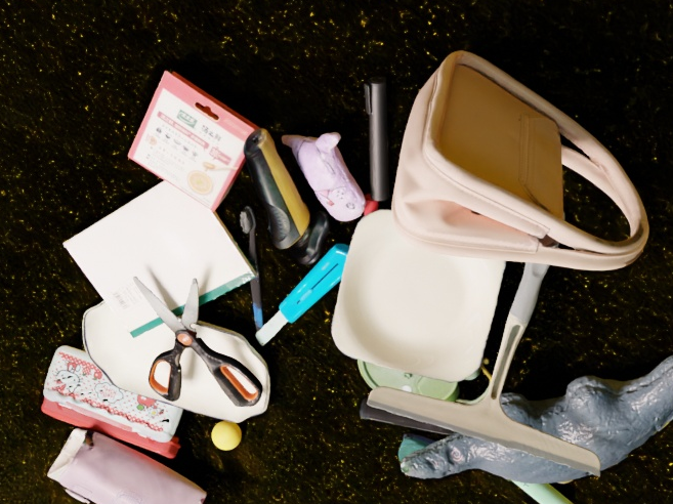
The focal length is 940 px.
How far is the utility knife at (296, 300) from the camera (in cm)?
110.4
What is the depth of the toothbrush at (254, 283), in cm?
110.9
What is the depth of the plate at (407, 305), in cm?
99.2
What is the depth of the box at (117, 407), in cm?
133.1
